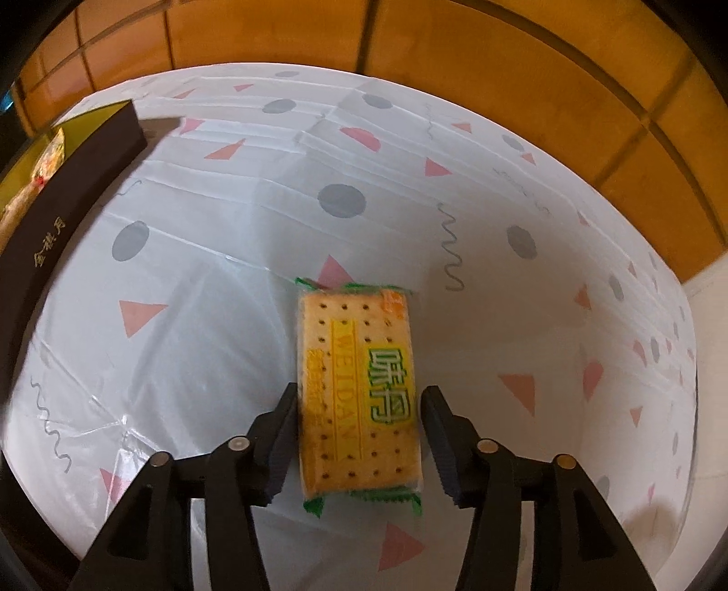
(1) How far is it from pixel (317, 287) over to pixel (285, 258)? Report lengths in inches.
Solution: 0.9 inches.
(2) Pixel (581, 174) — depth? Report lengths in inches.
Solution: 10.8 inches.
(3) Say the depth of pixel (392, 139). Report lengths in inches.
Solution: 7.8 inches.
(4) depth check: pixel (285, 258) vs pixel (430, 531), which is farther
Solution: Pixel (285, 258).
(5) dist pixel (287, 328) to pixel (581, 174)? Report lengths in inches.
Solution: 17.4 inches.
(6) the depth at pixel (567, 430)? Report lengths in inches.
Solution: 5.2 inches.
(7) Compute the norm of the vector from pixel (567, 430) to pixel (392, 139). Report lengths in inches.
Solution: 10.0 inches.
